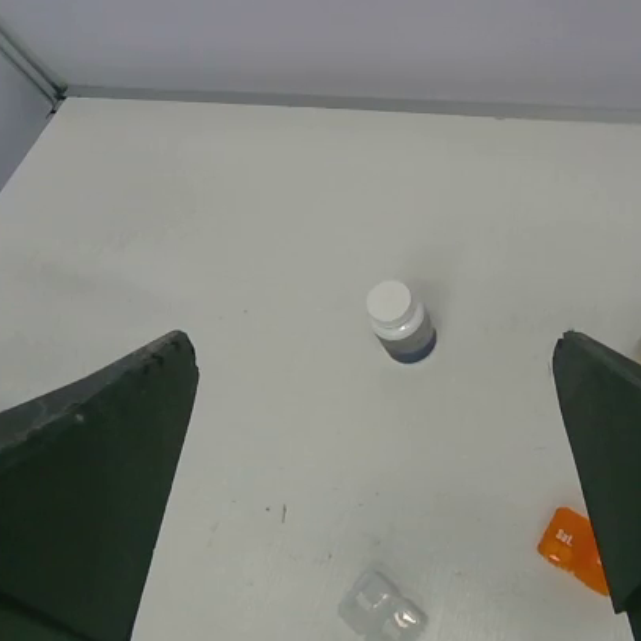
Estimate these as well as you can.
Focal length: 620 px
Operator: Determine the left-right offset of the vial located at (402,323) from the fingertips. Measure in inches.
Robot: 0.7 inches to the right.
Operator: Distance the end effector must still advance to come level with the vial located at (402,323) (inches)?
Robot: 8.3 inches.
